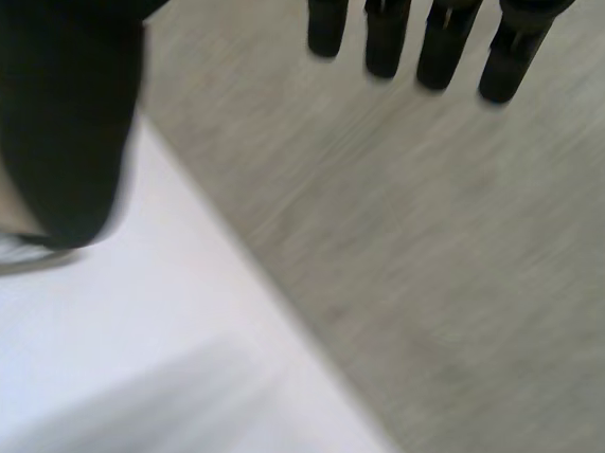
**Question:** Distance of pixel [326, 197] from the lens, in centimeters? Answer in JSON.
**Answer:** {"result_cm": 72.4}

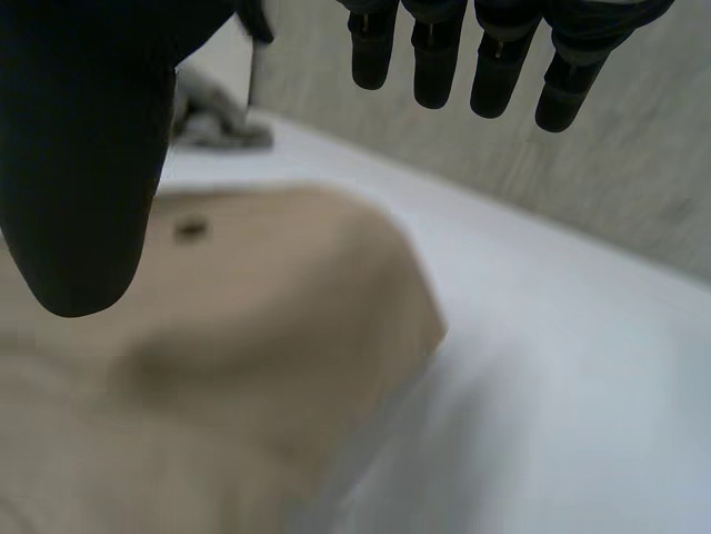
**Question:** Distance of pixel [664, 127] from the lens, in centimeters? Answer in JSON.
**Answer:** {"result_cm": 52.0}

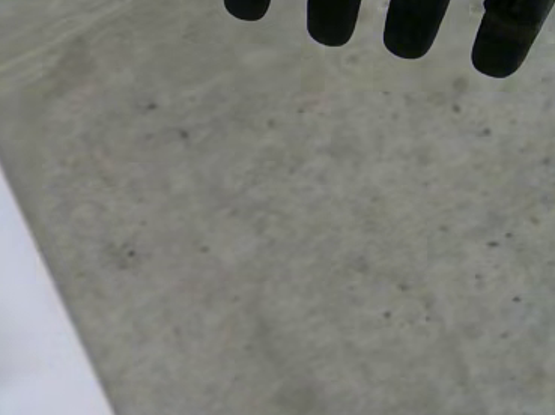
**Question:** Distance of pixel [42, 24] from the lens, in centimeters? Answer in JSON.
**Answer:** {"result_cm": 54.4}

